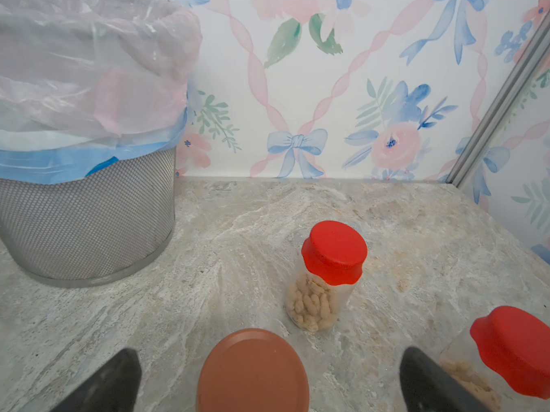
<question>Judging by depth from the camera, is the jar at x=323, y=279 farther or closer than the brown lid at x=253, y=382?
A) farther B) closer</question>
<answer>A</answer>
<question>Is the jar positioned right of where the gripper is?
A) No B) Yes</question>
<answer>B</answer>
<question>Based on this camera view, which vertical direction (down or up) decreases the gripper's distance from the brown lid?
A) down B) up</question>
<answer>A</answer>
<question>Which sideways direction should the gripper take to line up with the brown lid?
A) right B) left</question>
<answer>B</answer>
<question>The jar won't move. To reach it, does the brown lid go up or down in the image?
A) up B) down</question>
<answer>A</answer>
